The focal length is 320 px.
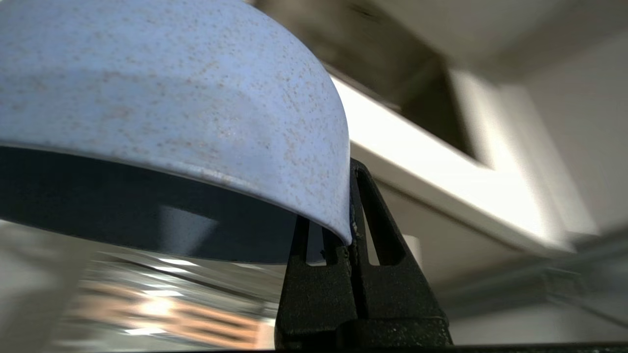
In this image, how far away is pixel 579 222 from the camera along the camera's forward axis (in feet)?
1.88

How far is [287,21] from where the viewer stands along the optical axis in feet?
2.46

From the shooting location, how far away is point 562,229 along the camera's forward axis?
1.922 ft
